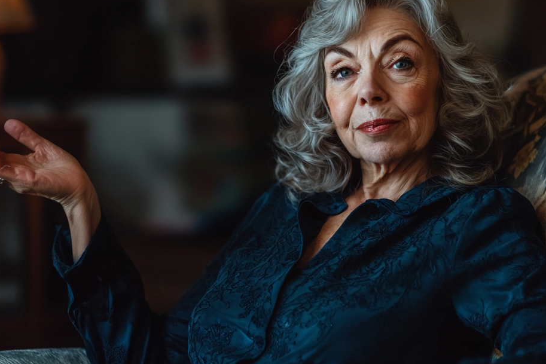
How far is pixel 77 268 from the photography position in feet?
4.13

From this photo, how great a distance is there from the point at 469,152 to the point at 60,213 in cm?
183

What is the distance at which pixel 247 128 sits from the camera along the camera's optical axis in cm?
441

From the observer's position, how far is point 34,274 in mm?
2656

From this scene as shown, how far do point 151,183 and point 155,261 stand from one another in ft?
1.56

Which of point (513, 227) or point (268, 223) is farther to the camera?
point (268, 223)

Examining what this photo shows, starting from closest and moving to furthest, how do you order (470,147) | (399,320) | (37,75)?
(399,320)
(470,147)
(37,75)

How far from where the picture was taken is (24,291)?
266 centimetres

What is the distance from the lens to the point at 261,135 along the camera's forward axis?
4403 millimetres

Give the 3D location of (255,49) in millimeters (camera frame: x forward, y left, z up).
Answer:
(4421, 99, 768)

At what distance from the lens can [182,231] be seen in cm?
457

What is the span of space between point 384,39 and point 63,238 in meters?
0.63

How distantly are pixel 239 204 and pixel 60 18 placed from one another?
1425 mm

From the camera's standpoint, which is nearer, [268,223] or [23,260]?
[268,223]

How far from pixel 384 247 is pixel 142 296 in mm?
461

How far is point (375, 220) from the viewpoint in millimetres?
1175

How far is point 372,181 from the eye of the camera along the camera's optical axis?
51.6 inches

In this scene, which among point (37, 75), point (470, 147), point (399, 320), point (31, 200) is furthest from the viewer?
point (37, 75)

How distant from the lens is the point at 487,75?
4.19 ft

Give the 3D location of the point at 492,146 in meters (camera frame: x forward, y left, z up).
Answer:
(1.30, -0.38, 0.06)

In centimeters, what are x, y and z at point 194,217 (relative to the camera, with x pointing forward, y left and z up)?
(455, 47, -22)

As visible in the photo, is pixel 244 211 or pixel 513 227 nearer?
pixel 513 227

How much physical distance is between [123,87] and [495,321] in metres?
3.65
